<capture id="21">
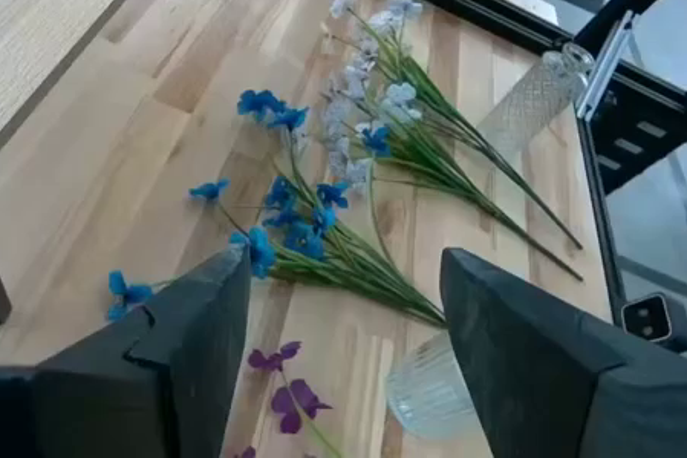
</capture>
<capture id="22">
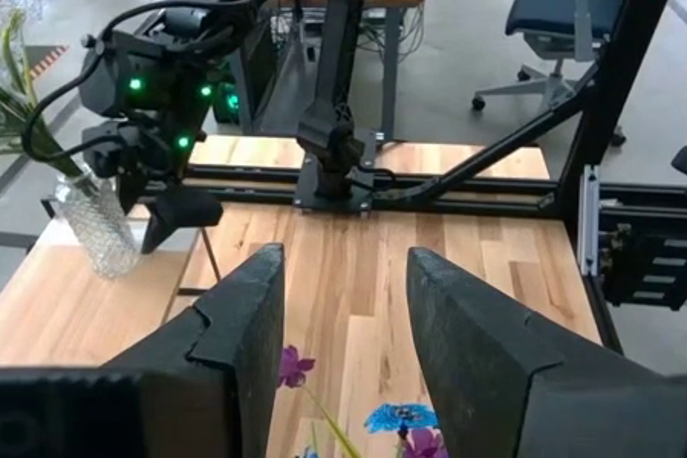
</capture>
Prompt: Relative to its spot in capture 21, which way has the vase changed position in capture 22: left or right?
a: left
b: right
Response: a

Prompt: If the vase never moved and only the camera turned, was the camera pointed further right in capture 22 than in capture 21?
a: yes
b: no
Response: a

